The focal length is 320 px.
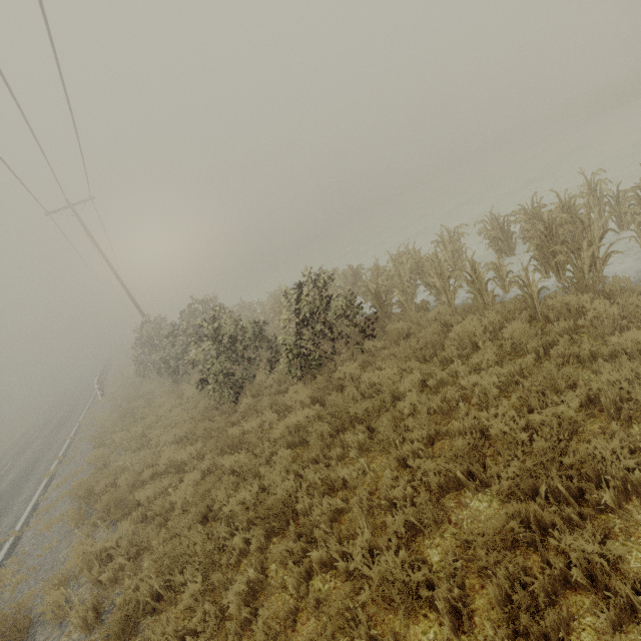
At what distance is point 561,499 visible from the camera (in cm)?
347

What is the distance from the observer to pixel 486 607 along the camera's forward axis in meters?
3.13

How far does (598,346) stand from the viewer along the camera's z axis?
4914 millimetres

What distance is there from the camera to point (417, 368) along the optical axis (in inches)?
264

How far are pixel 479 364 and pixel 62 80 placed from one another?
13297 mm

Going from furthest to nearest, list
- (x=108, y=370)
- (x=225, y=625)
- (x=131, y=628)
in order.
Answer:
(x=108, y=370), (x=131, y=628), (x=225, y=625)

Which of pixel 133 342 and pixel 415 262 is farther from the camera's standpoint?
pixel 133 342

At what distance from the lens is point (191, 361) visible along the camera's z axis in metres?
10.6

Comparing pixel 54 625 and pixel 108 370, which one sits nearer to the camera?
pixel 54 625

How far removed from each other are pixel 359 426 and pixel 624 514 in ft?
12.1

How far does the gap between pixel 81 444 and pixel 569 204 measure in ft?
69.9

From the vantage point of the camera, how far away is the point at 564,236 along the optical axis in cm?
827

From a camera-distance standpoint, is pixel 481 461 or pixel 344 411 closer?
pixel 481 461

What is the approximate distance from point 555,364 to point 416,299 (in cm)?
638

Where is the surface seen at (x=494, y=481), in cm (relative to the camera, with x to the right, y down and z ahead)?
(209, 194, 386)

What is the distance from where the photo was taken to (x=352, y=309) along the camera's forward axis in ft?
26.8

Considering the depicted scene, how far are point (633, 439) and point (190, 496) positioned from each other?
7173 millimetres

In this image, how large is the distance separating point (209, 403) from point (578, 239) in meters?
11.2

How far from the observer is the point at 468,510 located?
4035 mm

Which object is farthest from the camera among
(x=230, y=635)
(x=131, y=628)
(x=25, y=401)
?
(x=25, y=401)

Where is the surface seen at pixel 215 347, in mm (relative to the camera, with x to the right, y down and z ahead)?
(-3386, 859, 10367)

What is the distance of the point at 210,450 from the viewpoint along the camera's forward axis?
7.75m
